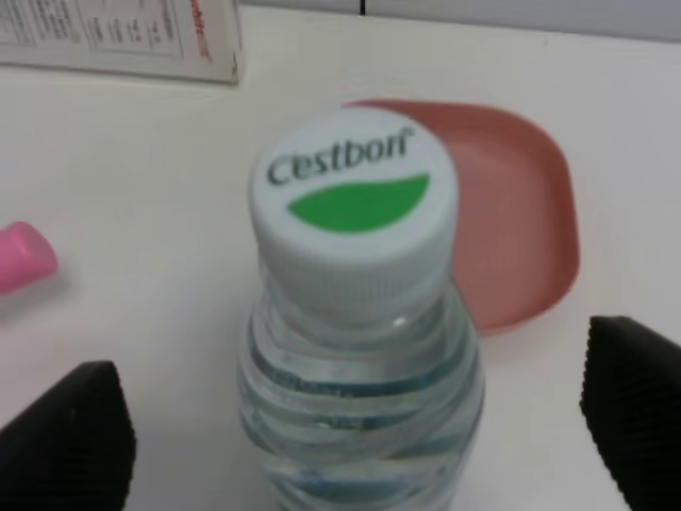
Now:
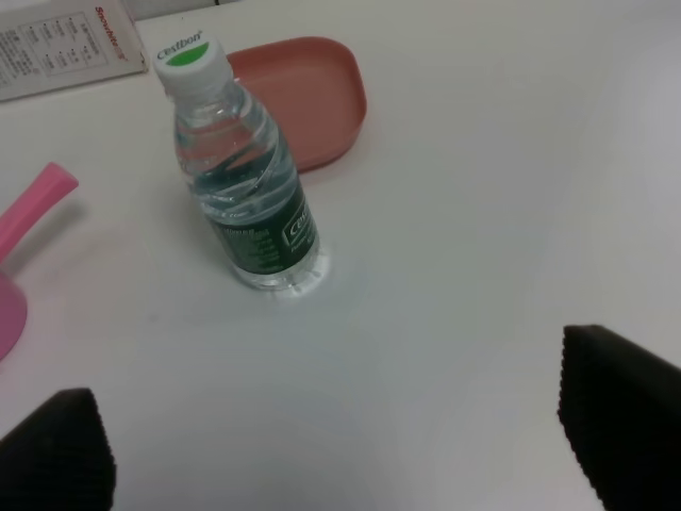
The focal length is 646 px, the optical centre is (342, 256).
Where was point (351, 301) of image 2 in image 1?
out of view
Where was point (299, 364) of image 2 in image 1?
out of view
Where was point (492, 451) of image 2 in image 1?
out of view
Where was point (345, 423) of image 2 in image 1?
out of view
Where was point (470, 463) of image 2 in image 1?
out of view
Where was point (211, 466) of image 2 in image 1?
out of view
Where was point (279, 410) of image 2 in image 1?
out of view
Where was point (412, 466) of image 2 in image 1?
out of view
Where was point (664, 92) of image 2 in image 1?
out of view
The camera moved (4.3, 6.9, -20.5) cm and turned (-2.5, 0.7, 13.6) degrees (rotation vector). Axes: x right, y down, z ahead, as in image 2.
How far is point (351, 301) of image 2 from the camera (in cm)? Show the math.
Same point in image 1: out of view, so can't triangulate
Estimated depth ≈ 36.7 cm
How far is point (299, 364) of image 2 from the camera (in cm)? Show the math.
Same point in image 1: out of view, so can't triangulate
Estimated depth ≈ 34.8 cm
